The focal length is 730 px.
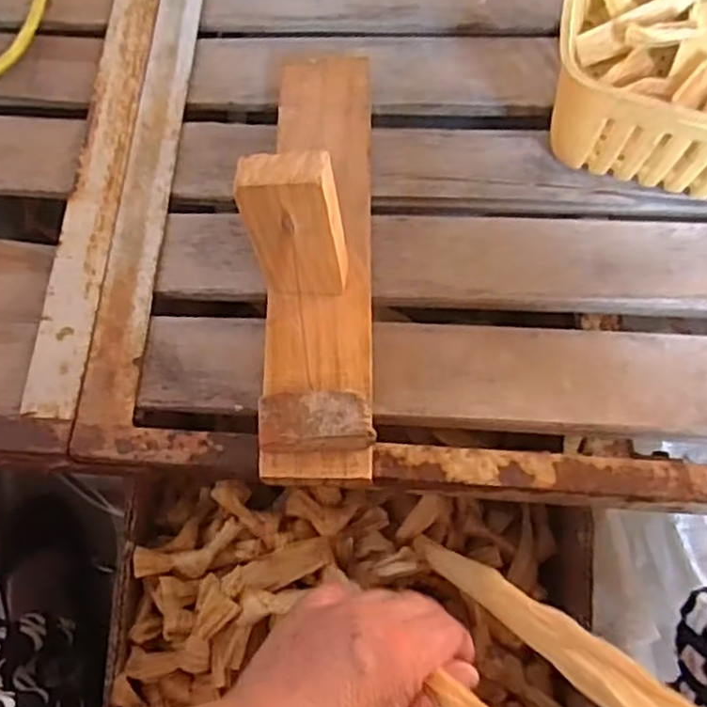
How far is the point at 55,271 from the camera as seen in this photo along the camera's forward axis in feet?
1.449

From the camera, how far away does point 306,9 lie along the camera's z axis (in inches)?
20.69

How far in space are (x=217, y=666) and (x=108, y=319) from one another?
0.725ft

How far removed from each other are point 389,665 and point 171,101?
384 mm

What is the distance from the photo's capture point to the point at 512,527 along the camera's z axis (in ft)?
1.773

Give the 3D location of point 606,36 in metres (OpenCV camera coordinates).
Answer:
(0.161, -0.206, 0.491)

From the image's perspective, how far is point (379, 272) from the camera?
43.9 centimetres

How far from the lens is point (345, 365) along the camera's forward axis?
15.51 inches

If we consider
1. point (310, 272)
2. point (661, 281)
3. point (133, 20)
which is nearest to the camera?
point (310, 272)

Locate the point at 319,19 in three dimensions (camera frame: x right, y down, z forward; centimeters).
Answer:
(-2.7, -24.0, 52.2)

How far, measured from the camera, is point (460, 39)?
1.676 feet

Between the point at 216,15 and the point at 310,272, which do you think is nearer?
the point at 310,272

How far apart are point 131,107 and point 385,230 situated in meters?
0.202

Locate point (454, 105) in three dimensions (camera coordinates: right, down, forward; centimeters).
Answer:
(6.4, -16.4, 49.2)

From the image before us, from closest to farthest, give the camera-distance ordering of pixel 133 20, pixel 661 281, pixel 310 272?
pixel 310 272 < pixel 661 281 < pixel 133 20

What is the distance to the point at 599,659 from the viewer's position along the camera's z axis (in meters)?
0.300

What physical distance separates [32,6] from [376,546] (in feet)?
1.496

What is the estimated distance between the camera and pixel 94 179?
468 mm

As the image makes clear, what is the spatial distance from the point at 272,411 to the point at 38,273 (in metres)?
0.193

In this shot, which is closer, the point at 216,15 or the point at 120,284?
the point at 120,284

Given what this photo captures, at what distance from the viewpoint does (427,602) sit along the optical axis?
0.377 m

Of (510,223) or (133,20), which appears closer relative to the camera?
(510,223)

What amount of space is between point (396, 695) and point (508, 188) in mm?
298
